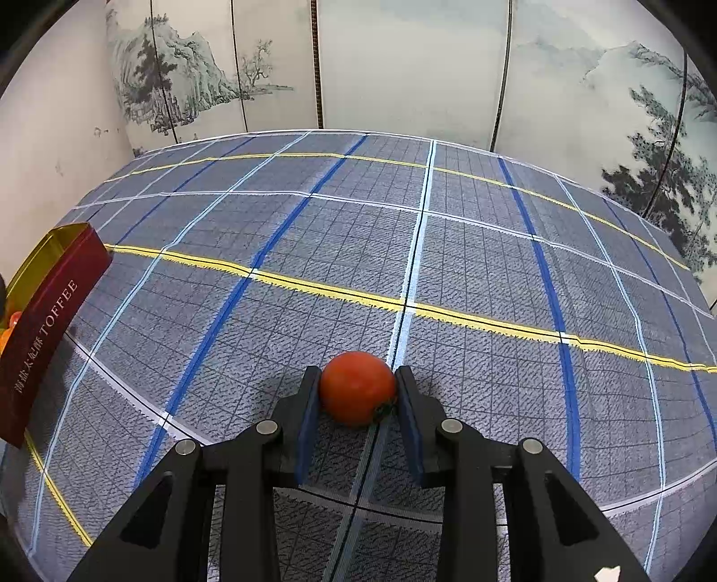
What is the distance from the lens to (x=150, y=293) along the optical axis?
6.61 inches

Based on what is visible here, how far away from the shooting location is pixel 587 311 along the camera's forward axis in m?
0.15

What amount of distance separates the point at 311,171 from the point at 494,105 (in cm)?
58.0

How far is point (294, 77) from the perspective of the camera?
0.62 metres

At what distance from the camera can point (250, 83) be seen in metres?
0.74

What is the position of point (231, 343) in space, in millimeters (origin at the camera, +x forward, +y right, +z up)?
(142, -69, -22)

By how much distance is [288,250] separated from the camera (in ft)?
0.62

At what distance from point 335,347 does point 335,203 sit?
0.14m

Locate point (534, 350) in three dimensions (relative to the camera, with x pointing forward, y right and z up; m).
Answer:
(0.134, 0.104, -0.027)

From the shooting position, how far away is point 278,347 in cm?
14.0

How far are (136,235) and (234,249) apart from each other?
0.515 ft

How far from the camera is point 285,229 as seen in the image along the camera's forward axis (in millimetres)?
207

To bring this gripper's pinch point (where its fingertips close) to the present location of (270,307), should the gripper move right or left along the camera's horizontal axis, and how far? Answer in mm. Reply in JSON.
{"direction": "left", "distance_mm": 51}

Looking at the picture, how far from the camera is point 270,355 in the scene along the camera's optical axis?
0.450ft

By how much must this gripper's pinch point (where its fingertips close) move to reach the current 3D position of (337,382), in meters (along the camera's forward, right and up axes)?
(-0.029, -0.008, 0.007)

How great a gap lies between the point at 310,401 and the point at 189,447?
44 mm

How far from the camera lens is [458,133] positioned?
599 mm

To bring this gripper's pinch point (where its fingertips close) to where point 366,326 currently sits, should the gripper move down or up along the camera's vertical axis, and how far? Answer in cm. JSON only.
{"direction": "up", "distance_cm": 2.5}

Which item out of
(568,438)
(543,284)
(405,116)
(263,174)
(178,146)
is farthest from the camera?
(405,116)

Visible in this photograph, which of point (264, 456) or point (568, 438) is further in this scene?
point (568, 438)

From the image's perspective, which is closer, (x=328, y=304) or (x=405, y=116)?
(x=328, y=304)

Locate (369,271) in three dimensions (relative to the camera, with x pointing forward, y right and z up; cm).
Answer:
(17.5, 0.9, 2.0)

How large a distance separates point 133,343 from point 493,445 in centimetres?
20.6

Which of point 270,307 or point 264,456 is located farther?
point 270,307

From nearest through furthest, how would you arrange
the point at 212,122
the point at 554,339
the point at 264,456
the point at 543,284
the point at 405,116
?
the point at 264,456 → the point at 554,339 → the point at 543,284 → the point at 405,116 → the point at 212,122

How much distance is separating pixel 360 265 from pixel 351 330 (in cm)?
5.1

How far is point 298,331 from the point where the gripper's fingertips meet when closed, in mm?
43
